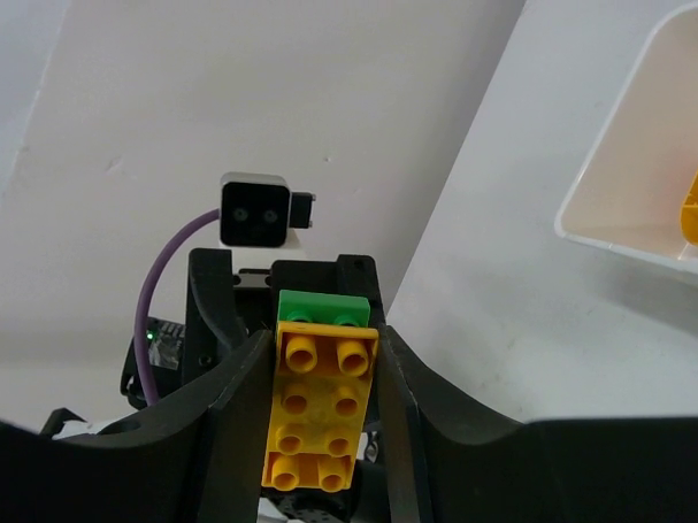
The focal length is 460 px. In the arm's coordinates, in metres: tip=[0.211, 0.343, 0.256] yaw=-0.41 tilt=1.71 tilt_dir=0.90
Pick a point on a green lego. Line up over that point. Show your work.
Green lego: at (298, 306)
Going straight down, the gripper lands at: (326, 336)
Gap right in the image ≈ 0.000 m
Gap up in the image ≈ 0.011 m
Image right, in the arm's axes = (cos(yaw), sin(yaw)) = (cos(-0.41), sin(-0.41)) = (0.917, -0.399)
Image up, in the arm's axes = (-sin(yaw), cos(yaw)) = (0.399, 0.917)
Move = gap right × image right + gap up × image up = 0.000 × (0.917, -0.399) + 0.011 × (0.399, 0.917) = (0.004, 0.010) m
Target = tip + move = (0.211, 0.343) + (0.004, 0.010) = (0.215, 0.353) m
Distance to move = √(0.004² + 0.010²) = 0.011 m
Lined up before the move (within 0.02 m)? 0.011 < 0.02, so yes
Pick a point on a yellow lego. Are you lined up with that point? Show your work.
Yellow lego: at (323, 375)
Going straight down, the gripper lands at: (326, 336)
Gap right in the image ≈ -0.008 m
Gap up in the image ≈ -0.008 m
Image right, in the arm's axes = (cos(yaw), sin(yaw)) = (cos(-0.41), sin(-0.41)) = (0.917, -0.399)
Image up, in the arm's axes = (-sin(yaw), cos(yaw)) = (0.399, 0.917)
Move = gap right × image right + gap up × image up = -0.008 × (0.917, -0.399) + (-0.008) × (0.399, 0.917) = (-0.011, -0.004) m
Target = tip + move = (0.211, 0.343) + (-0.011, -0.004) = (0.200, 0.339) m
Distance to move = √((-0.011)² + (-0.004)²) = 0.012 m
Lined up (within 0.02 m)? 0.012 < 0.02, so yes
